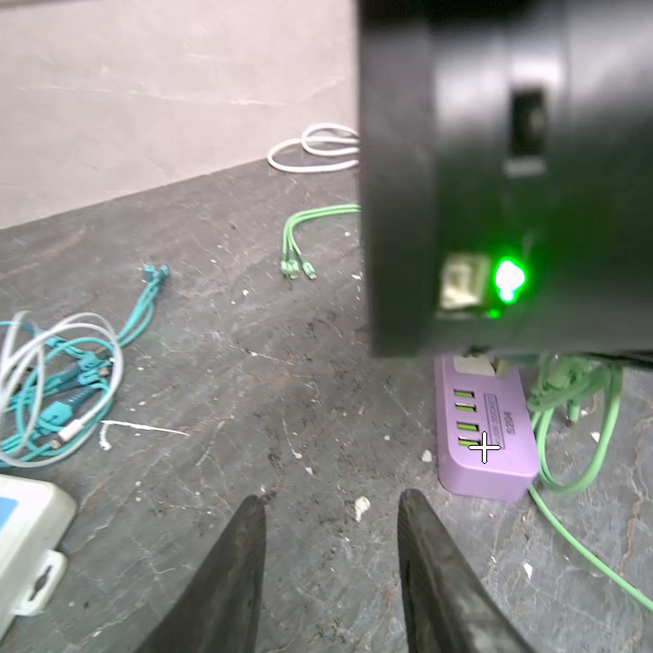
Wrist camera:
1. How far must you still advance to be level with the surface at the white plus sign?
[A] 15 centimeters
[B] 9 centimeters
[B] 9 centimeters
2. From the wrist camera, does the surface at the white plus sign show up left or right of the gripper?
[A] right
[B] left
[A] right
